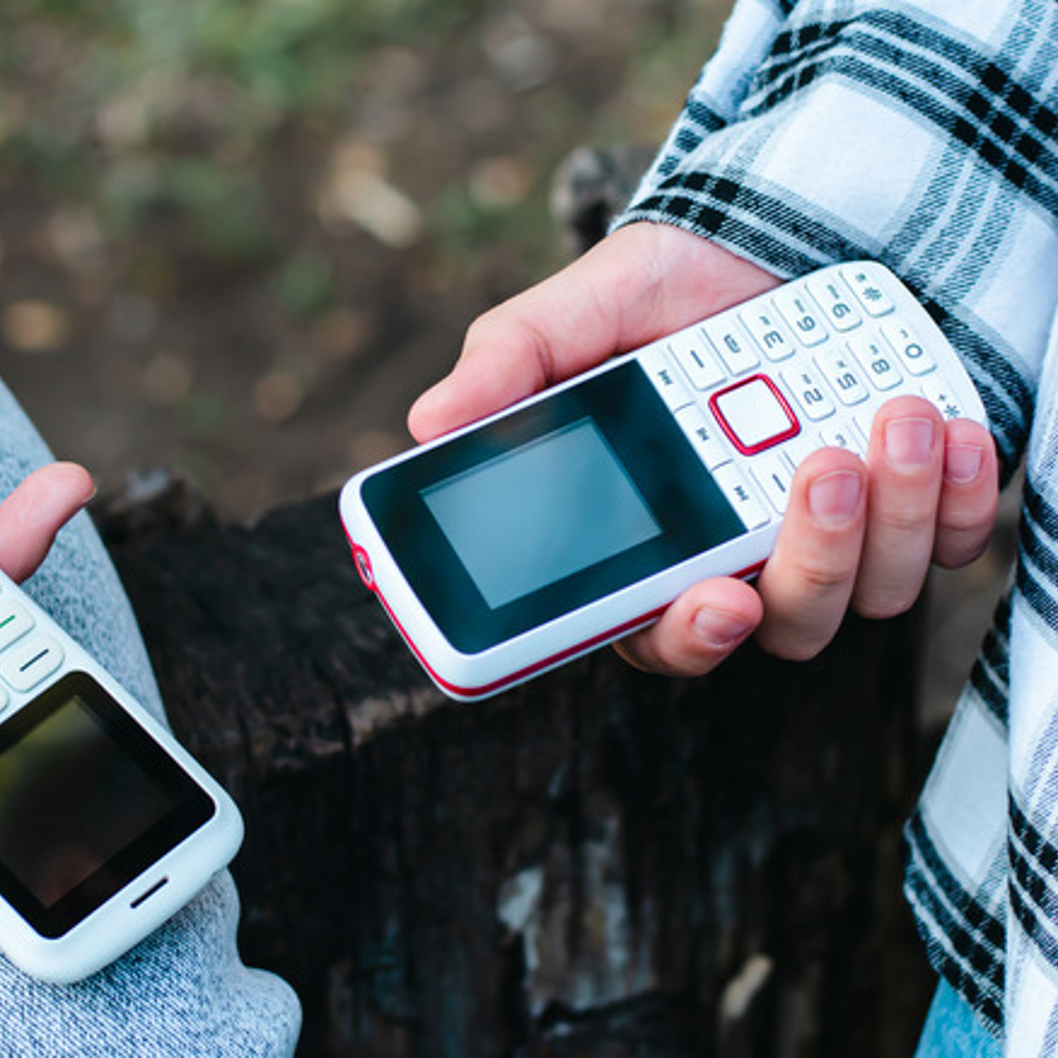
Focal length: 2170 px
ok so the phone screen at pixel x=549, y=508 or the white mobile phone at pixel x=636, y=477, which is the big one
the white mobile phone
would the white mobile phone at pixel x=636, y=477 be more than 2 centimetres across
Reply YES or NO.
YES
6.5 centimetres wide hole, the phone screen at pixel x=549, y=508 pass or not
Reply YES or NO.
YES
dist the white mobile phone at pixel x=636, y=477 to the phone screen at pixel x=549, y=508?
roughly 1.9 centimetres
